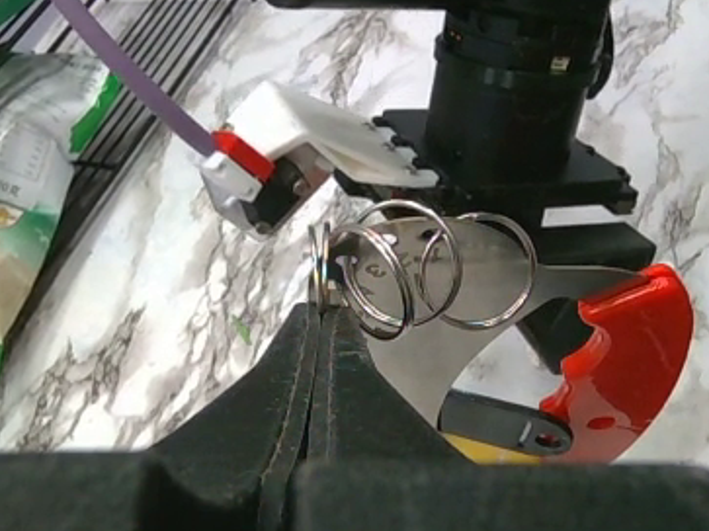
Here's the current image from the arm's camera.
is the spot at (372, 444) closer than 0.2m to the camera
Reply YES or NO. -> YES
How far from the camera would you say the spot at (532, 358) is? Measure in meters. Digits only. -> 0.397
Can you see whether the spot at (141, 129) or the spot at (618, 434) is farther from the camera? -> spot at (141, 129)
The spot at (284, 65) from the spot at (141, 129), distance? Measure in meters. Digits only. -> 0.127
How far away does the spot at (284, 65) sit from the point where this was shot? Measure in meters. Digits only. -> 0.610
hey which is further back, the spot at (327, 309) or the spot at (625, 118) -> spot at (625, 118)
